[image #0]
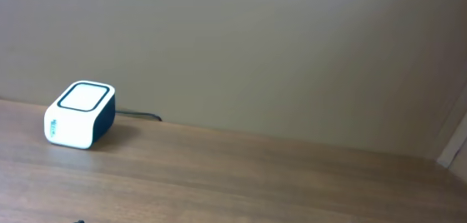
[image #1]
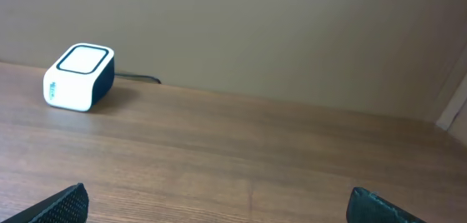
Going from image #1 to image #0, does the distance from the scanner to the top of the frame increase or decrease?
increase
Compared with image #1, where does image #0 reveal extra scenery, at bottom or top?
top
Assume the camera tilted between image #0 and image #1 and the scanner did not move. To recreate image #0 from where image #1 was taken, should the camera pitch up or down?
up
